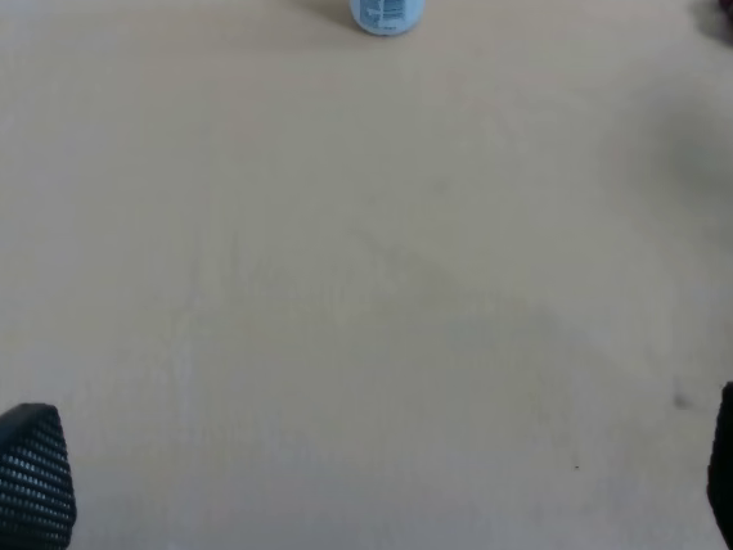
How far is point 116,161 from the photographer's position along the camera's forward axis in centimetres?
45.3

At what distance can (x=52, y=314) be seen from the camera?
39.9cm

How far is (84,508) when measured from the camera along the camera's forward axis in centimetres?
34.7

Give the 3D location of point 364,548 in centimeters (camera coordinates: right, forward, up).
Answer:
(-0.1, 34.1, -11.8)

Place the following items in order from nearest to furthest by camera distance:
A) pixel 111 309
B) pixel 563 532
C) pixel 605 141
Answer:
pixel 563 532 < pixel 111 309 < pixel 605 141

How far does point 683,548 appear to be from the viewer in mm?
345

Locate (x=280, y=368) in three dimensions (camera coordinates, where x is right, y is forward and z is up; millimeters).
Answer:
(-42, 386, -46)

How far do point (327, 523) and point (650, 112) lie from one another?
1.034ft

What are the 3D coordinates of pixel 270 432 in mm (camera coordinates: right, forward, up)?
(-45, 368, -74)

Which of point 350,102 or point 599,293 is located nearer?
point 599,293

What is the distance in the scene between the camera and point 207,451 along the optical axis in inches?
14.27

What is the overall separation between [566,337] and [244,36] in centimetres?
28.1

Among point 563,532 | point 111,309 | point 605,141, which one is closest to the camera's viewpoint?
point 563,532

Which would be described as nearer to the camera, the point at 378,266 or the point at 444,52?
the point at 378,266

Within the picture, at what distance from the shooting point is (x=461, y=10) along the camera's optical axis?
52.7cm

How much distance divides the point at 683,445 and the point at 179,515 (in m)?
0.233

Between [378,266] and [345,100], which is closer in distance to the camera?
[378,266]

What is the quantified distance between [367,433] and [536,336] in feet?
0.332

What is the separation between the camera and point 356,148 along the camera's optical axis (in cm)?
46.3

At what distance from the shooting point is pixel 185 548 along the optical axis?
340 mm

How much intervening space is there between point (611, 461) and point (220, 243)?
226mm

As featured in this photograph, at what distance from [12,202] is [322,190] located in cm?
17.1

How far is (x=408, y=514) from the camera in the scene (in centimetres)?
34.9
